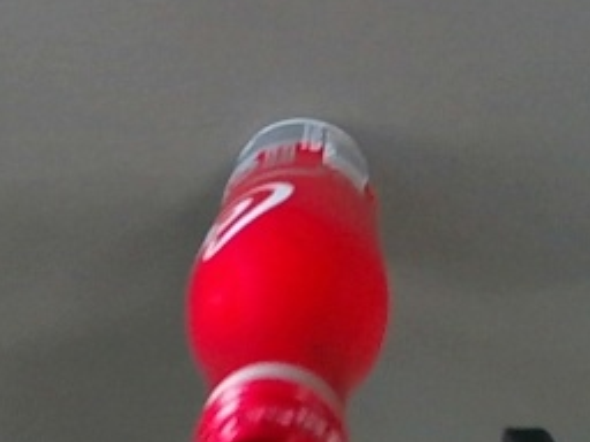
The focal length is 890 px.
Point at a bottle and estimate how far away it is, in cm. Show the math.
Position in the image: (289, 288)
Edges: (190, 337), (381, 337)
Size in the image = 381 − 190 = 191 px
Real size ≈ 4.4 cm
Distance = focal length × real size / size in the image = 890 × 4.4 / 191 = 20.5 cm
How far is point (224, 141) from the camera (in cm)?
31.8
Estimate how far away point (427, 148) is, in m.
0.318
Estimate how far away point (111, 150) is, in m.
0.319
